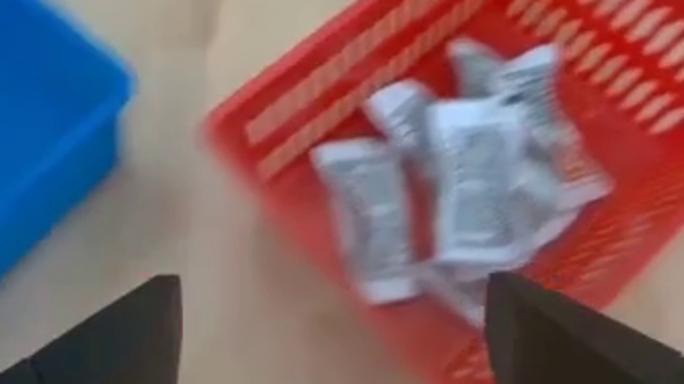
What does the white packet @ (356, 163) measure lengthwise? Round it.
It's 6 centimetres long.
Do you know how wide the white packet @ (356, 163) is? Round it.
About 3 centimetres, judging by the image.
